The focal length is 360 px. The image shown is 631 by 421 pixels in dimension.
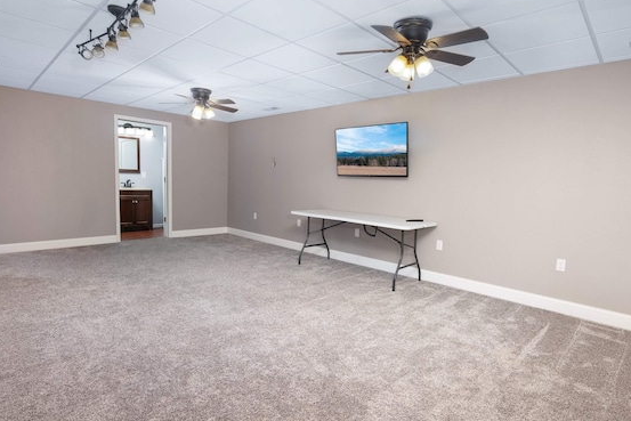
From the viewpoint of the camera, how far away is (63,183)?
568cm

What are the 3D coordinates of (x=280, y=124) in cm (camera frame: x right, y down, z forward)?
(-61, -148, 636)

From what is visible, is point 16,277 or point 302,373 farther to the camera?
point 16,277

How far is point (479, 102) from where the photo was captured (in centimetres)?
398

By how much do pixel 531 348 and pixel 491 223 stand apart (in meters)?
1.57

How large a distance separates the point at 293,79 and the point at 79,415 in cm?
351

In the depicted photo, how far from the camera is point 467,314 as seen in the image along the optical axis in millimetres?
3355

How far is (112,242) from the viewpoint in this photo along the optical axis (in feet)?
20.4

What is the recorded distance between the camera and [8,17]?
275 centimetres

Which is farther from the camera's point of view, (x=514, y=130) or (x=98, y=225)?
(x=98, y=225)

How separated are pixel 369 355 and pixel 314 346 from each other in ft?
1.32

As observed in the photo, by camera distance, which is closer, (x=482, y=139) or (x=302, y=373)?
(x=302, y=373)

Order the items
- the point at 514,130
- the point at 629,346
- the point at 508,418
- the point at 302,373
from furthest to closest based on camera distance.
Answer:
the point at 514,130, the point at 629,346, the point at 302,373, the point at 508,418

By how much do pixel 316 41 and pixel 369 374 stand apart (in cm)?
254

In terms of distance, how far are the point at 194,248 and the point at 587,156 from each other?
536 centimetres

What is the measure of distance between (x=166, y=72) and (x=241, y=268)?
2475 millimetres

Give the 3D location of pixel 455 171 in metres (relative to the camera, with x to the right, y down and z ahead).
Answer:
(1.63, -0.45, 4.20)

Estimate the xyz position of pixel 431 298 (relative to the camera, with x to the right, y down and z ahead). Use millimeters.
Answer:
(1225, 925, 3794)

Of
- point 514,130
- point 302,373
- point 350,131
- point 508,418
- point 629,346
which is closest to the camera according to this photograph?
point 508,418

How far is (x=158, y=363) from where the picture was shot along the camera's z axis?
2.37m

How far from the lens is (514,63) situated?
3.31 meters

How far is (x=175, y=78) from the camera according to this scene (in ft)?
13.9

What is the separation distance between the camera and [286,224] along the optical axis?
633 cm
